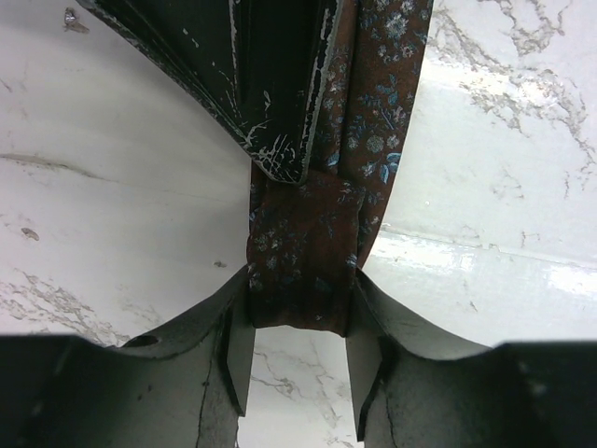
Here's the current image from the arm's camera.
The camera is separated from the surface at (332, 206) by 12.8 cm.
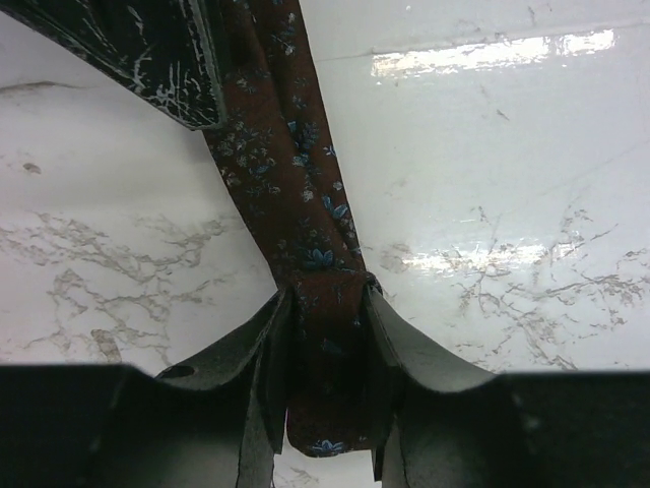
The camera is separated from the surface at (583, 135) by 15.0 cm.
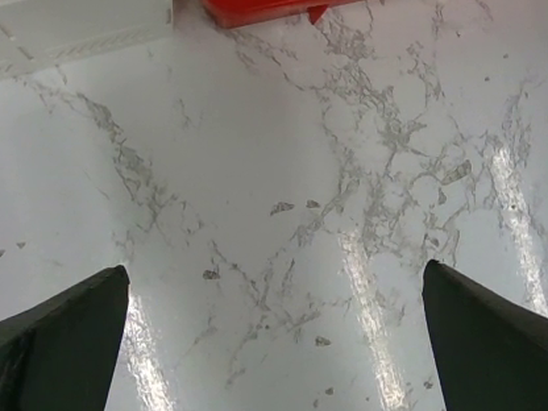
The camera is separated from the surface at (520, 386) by 8.9 cm.
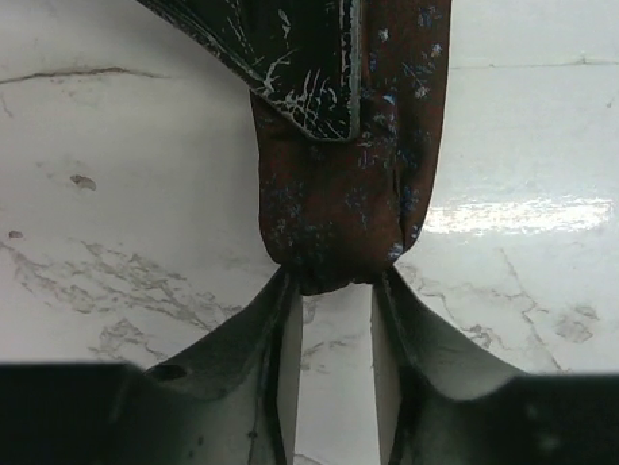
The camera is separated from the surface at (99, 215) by 16.2 cm.
